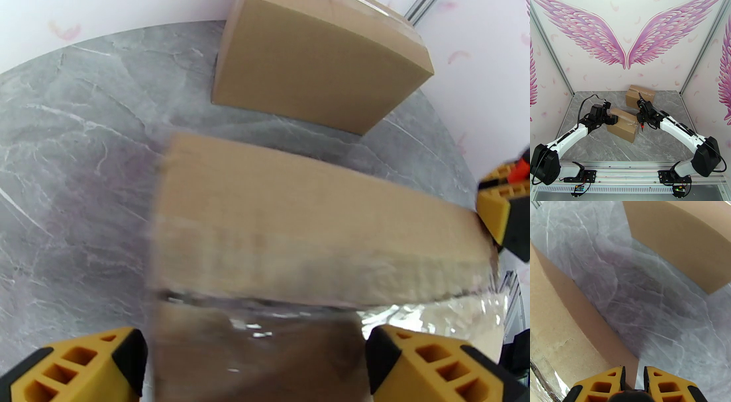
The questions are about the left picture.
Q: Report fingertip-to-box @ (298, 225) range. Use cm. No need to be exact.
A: 5 cm
